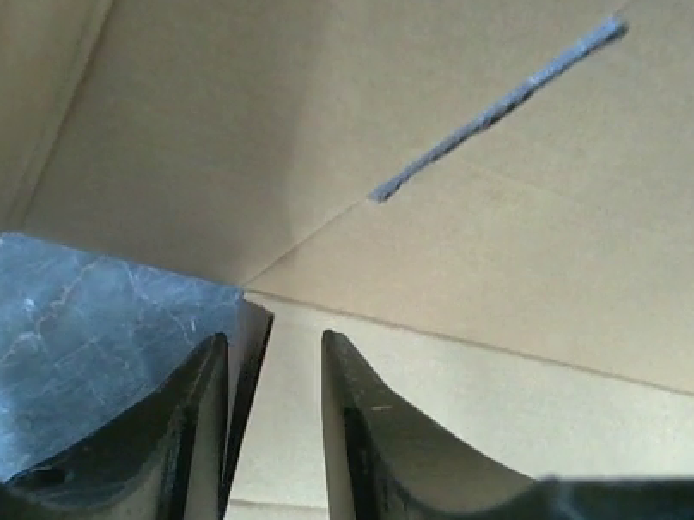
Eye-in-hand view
Along the viewing direction, how far away is point (146,114)?

12 centimetres

camera to point (454,500) distance pls

7 centimetres

Along the viewing direction, how far away is point (624,350)?

23 centimetres

Depth check: is point (607,50) in front of point (60,201) from the camera's point of view? Return a boolean.

True

How far is point (469,416) from where the picture was taken?

23 centimetres

